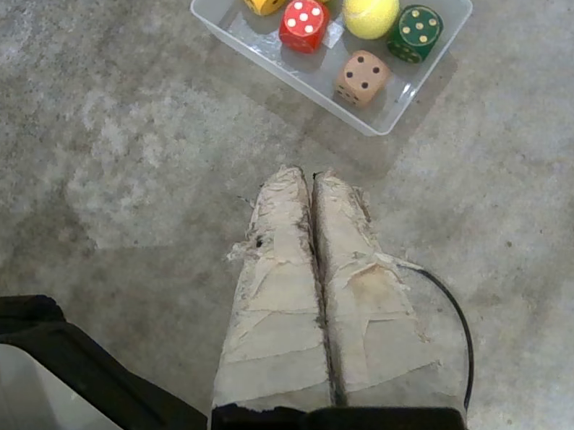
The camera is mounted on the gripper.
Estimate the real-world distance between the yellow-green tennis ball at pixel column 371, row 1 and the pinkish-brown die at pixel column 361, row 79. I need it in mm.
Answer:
about 86mm
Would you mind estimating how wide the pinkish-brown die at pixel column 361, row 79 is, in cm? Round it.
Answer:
about 6cm
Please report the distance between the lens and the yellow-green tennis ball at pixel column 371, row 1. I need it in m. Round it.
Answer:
about 0.51m
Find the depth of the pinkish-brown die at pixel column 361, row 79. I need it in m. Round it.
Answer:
about 0.52m
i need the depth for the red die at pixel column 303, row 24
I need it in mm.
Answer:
about 527mm
